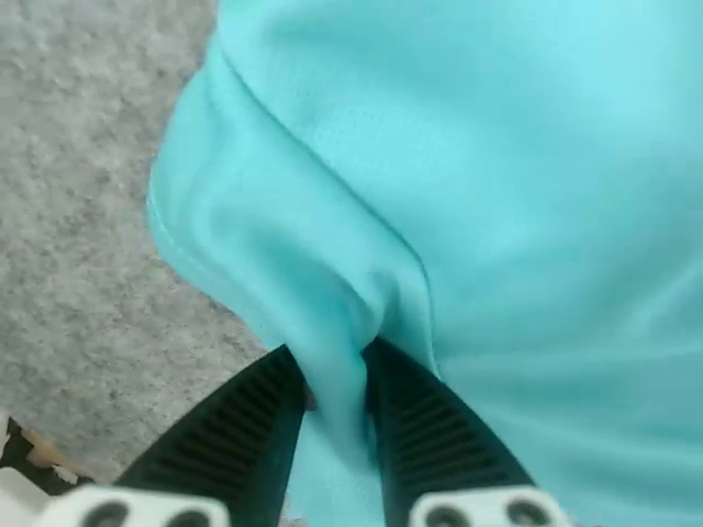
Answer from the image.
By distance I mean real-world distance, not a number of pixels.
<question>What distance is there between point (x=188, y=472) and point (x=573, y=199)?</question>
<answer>I get 86 millimeters.</answer>
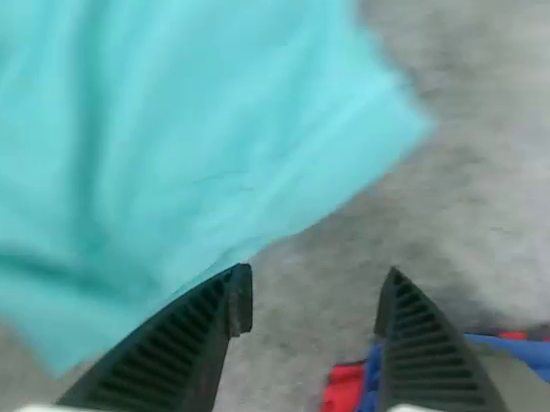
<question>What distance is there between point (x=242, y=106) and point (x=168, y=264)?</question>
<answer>I get 75 millimeters.</answer>
